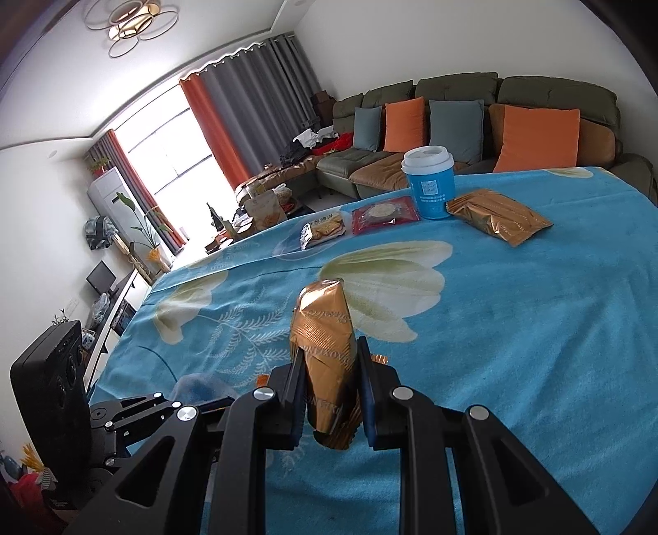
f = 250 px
Question: Say the depth of the gold wrapper located at 325,329. Tell me briefly. If something is missing from the image, reply "N/A".
Answer: Roughly 0.106 m.

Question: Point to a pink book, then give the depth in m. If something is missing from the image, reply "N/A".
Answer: N/A

